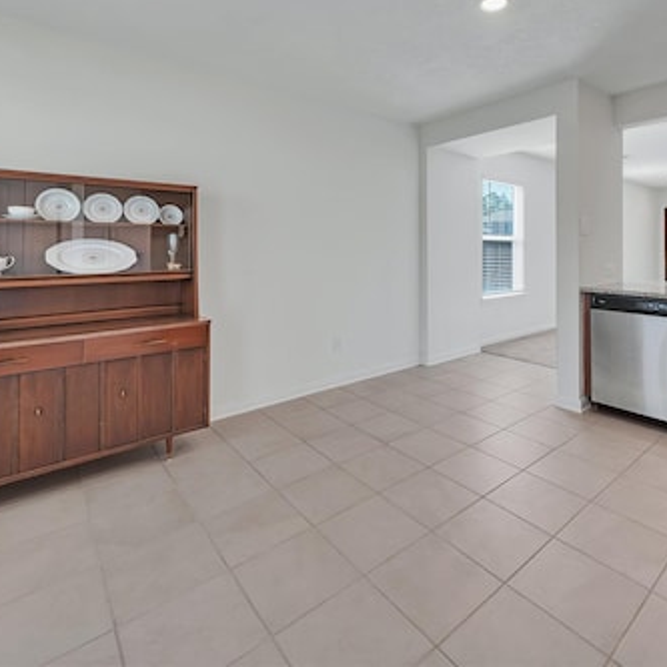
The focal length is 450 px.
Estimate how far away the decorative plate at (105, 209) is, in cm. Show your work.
Edge pixels: (82, 208), (123, 208)
True size ≈ 25.3 cm
Size in the image = 123 − 82 = 41 px
Distance = focal length × true size ÷ size in the image = 450 × 25.3 ÷ 41 = 277.7 cm
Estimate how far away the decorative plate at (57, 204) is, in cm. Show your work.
Edge pixels: (33, 204), (81, 204)
True size ≈ 27.8 cm
Size in the image = 81 − 33 = 48 px
Distance = focal length × true size ÷ size in the image = 450 × 27.8 ÷ 48 = 260.6 cm
